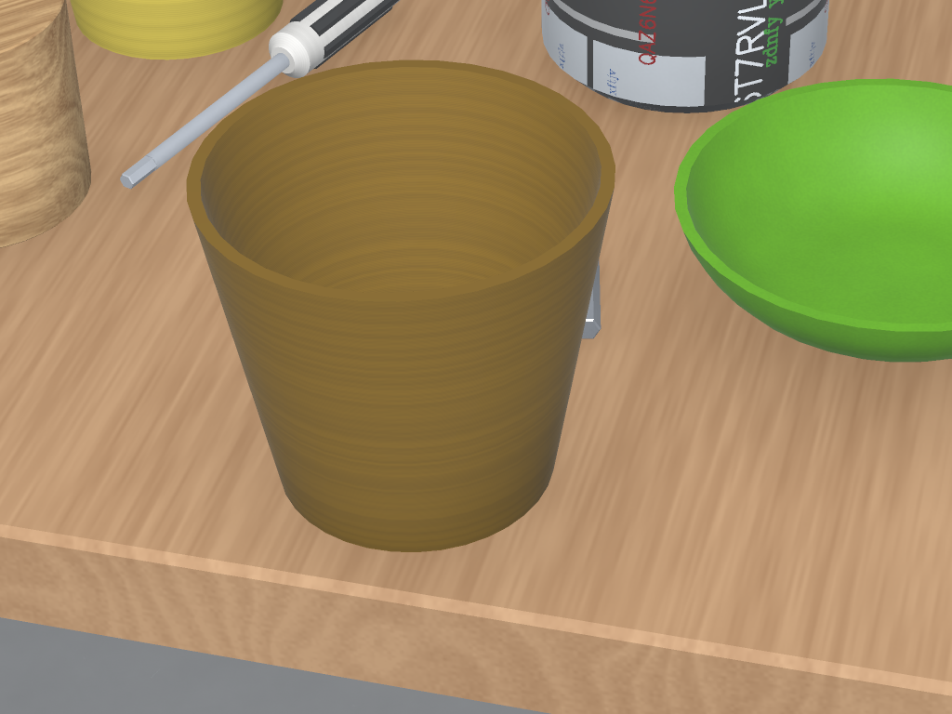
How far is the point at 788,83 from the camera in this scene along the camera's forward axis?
2.290 feet

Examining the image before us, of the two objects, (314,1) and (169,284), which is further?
(314,1)

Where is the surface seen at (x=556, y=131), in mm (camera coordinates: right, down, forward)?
(18, -50, 560)

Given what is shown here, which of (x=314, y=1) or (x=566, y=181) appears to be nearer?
(x=566, y=181)

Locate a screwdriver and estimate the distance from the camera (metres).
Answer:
[287, 57], 0.710 metres

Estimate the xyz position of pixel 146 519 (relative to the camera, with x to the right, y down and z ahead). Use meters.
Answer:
(-0.074, 0.037, 0.574)

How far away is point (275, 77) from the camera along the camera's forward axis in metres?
0.720

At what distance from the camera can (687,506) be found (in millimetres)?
572

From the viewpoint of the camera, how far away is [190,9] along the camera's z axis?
717 millimetres

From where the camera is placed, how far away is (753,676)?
538 mm

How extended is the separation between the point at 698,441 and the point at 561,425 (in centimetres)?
3.8

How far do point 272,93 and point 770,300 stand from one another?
12.3cm

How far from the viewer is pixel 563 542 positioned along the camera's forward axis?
1.849 ft

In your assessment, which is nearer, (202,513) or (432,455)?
(432,455)

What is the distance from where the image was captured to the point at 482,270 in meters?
0.591

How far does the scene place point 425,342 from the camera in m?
0.512

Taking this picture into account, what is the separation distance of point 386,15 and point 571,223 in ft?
0.665

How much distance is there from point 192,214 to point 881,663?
0.171 m
